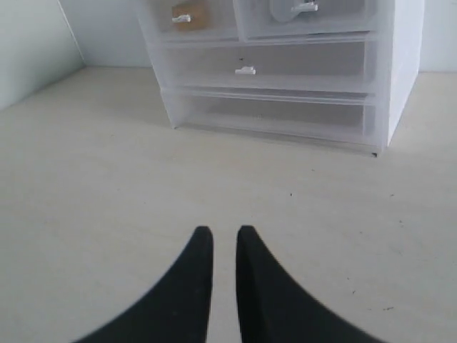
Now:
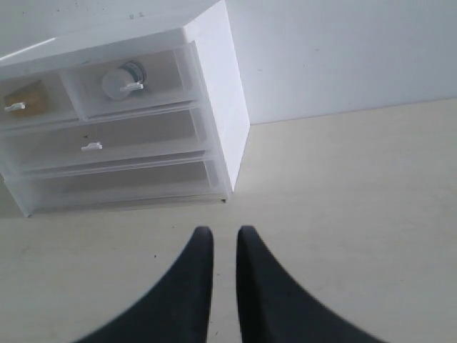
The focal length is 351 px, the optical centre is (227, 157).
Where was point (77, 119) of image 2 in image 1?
[236, 39]
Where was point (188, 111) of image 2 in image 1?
[362, 44]
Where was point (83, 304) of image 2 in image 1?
[219, 221]
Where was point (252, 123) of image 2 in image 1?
[422, 71]
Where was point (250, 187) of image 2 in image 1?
[412, 146]
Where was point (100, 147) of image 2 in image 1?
[253, 72]
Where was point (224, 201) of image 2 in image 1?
[375, 155]
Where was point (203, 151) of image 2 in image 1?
[366, 94]
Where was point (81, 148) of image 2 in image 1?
[235, 71]
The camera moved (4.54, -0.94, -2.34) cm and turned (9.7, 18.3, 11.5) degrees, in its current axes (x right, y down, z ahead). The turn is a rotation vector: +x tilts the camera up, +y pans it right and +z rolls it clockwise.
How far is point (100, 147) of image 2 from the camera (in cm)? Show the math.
In image 1: (253, 72)
Lens distortion: small
With the camera's turn undone = (253, 72) rotated by (-9.7, -18.3, -11.5) degrees = (128, 139)
Parallax in x = 128 − 100 = 28 px
Pixels from centre = 128 − 227 = -99 px
Depth = (focal length × move right − pixels from centre × move ahead) ÷ parallax = (351 × 4.54 − (-99) × (-2.34)) ÷ 28 = (1593.54 − 231.66) ÷ 28 = 1361.88 ÷ 28 = 48.6 cm
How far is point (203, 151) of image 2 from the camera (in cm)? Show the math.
In image 1: (366, 94)
Lens distortion: small
With the camera's turn undone = (366, 94) rotated by (-9.7, -18.3, -11.5) degrees = (238, 143)
Parallax in x = 238 − 203 = 35 px
Pixels from centre = 238 − 227 = 11 px
Depth = (focal length × move right − pixels from centre × move ahead) ÷ parallax = (351 × 4.54 − 11 × (-2.34)) ÷ 35 = (1593.54 − (-25.74)) ÷ 35 = 1619.28 ÷ 35 = 46.3 cm
